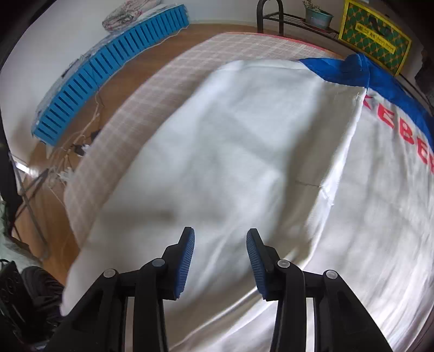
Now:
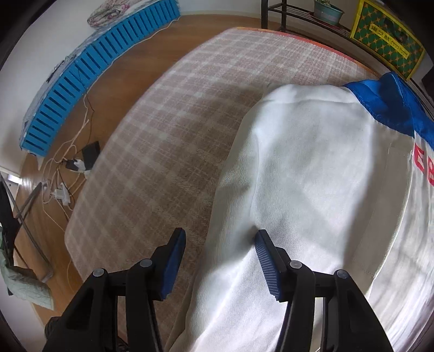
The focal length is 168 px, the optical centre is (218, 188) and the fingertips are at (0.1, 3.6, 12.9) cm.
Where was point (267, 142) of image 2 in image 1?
[212, 91]
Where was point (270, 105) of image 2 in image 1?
[218, 71]
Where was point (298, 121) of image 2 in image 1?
[239, 79]
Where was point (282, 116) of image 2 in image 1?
[228, 77]
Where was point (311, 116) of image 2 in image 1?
[250, 75]
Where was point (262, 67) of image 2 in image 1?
[235, 57]
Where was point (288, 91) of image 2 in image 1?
[237, 63]
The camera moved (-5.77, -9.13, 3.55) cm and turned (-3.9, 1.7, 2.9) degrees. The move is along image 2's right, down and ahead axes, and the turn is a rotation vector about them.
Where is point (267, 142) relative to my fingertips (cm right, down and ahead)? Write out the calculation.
Match in image 1: (212, 91)
Lens distortion: too large to triangulate
Depth ≈ 14.0 cm
Right of the camera ≈ 4.3 cm
Down from the camera ≈ -4.1 cm
From the fingertips = (right, down, depth) - fingertips = (4.3, -4.1, 14.0) - (0.1, 3.6, 12.9) = (4.2, -7.7, 1.1) cm
Is that point where the fingertips would close? no
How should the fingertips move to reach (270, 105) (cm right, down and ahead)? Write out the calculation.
Match in image 1: (218, 71)
Lens distortion: too large to triangulate
Depth ≈ 14.3 cm
Right of the camera ≈ 5.0 cm
Down from the camera ≈ -8.1 cm
From the fingertips = (right, down, depth) - fingertips = (5.0, -8.1, 14.3) - (0.1, 3.6, 12.9) = (4.9, -11.7, 1.4) cm
Is that point where the fingertips would close? no
